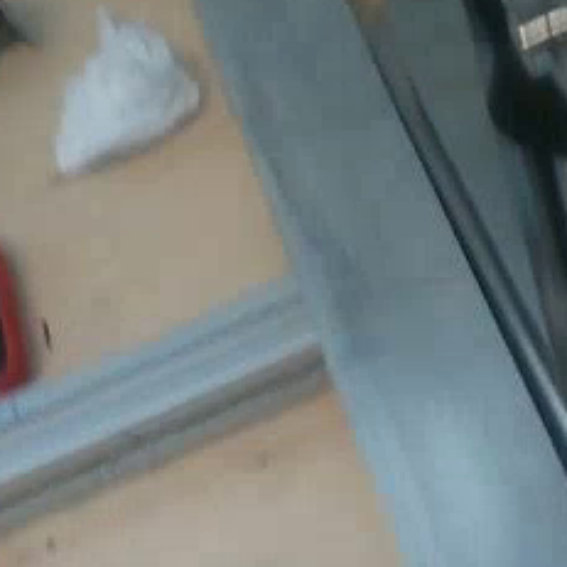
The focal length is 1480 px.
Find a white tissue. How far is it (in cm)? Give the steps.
Position in the image: (131, 96)
Opposite edges: (105, 164), (159, 32)
Size in the image = √((159 - 105)² + (164 - 32)²) = 143 px
Real size ≈ 5.5 cm
Distance from the camera = focal length × real size / size in the image = 1480 × 5.5 / 143 = 56.9 cm
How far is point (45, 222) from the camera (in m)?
0.557
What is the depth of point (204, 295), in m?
0.524
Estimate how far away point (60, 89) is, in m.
0.590
